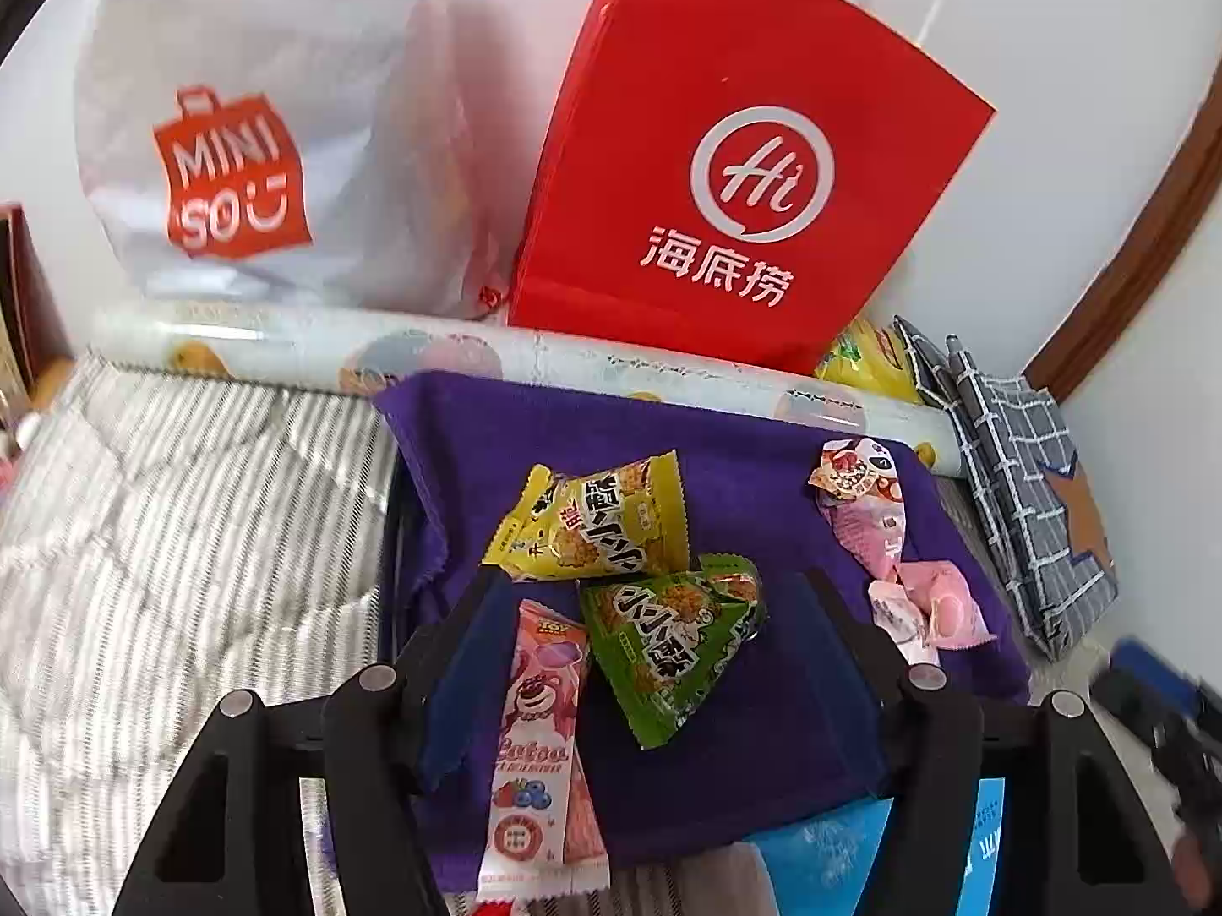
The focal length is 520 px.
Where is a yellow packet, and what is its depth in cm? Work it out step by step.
Position in the image: (594, 522)
Endpoints: (579, 477), (587, 578)
Size in the image = sqrt((587 - 579)^2 + (578 - 477)^2) = 101 px
True size ≈ 3.9 cm
Depth = focal length * true size / size in the image = 520 * 3.9 / 101 = 20.1 cm
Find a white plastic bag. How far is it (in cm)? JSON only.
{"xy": [264, 133], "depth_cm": 15.0}
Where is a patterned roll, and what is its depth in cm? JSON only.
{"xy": [324, 349], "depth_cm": 21.3}
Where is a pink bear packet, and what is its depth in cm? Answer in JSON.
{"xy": [539, 750], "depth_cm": 13.0}
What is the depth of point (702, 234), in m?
0.284
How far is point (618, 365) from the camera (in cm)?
27.5
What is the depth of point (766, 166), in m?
0.254
